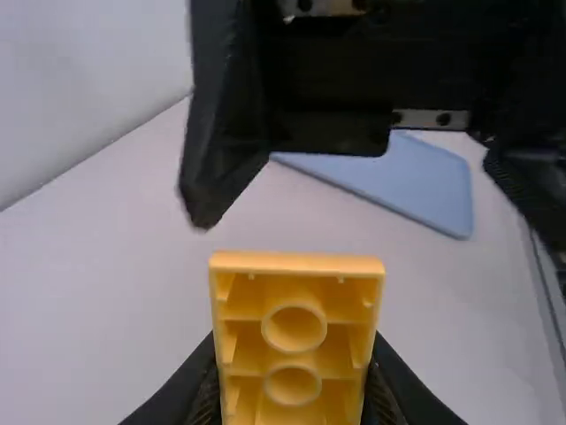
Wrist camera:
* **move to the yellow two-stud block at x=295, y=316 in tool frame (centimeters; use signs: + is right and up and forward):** (0.1, 1.9, -1.1)
